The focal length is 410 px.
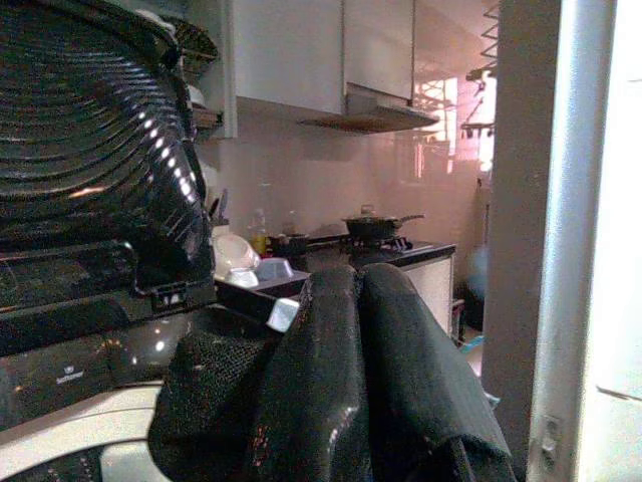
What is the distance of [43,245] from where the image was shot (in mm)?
387

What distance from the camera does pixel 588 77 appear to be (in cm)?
31.9

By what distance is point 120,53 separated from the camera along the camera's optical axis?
45.9 cm

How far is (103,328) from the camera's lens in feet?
1.474

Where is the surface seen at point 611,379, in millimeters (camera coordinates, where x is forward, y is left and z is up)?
(351, -245, -119)

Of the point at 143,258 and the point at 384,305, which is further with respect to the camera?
the point at 143,258

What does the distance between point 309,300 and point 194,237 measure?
1.501 ft

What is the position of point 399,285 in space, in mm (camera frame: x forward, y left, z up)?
(82, -14, -9)

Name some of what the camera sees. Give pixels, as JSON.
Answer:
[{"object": "dark mesh mass", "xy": [206, 403]}]

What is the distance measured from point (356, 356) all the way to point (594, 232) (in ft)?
1.157

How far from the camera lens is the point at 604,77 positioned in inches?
12.43

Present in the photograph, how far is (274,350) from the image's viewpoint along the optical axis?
7.5cm

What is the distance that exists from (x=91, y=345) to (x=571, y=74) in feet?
1.761

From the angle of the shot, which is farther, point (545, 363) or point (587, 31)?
point (545, 363)

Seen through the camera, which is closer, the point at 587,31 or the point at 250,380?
the point at 250,380

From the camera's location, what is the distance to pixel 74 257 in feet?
1.353

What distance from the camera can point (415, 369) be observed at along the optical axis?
60 mm

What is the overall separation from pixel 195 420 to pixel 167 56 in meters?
0.541
